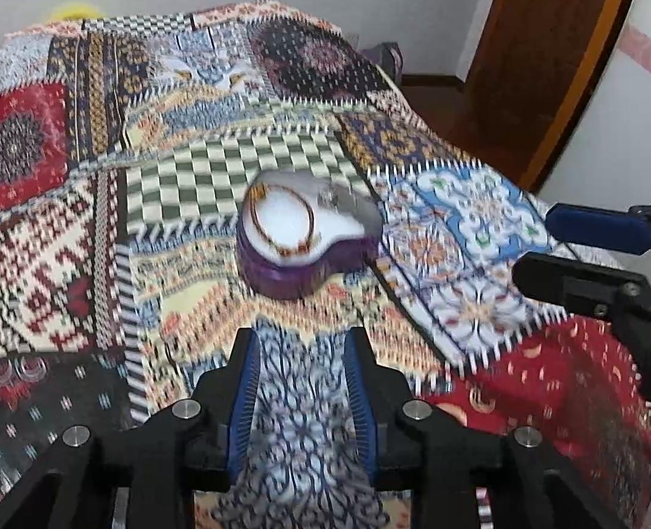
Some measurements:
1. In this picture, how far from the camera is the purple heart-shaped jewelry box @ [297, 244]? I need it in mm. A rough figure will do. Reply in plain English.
Along the camera's viewing axis, the purple heart-shaped jewelry box @ [297, 244] is 235 millimetres out.
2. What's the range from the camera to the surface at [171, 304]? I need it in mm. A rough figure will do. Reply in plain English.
The z-distance from the camera to the surface at [171, 304] is 214 millimetres.
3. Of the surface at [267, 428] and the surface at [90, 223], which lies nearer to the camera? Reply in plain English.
Comparing the surface at [267, 428] and the surface at [90, 223], the smaller distance from the camera belongs to the surface at [267, 428].
